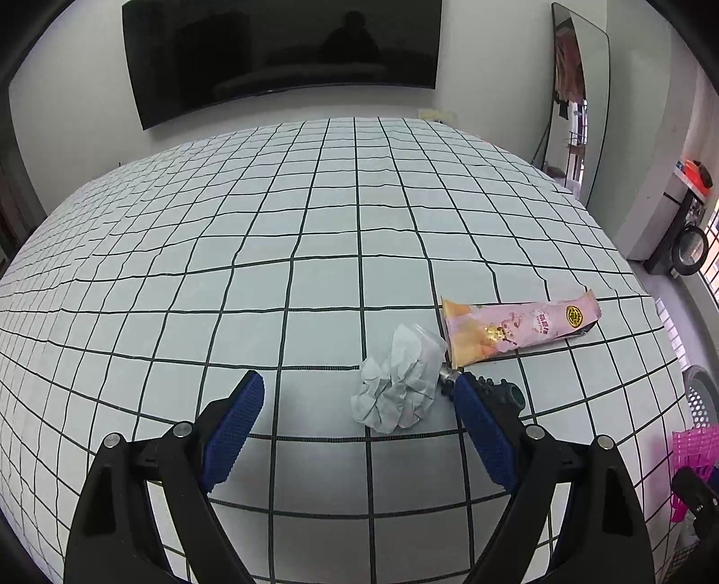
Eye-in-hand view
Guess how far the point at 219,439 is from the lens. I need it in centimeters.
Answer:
6.9 centimeters
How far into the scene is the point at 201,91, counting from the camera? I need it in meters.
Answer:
0.801 meters
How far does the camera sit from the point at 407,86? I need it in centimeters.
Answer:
89.8 centimeters
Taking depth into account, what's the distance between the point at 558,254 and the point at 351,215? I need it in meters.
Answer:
0.195 meters
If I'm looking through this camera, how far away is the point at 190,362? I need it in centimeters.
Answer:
14.2 centimeters
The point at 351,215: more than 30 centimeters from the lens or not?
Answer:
no
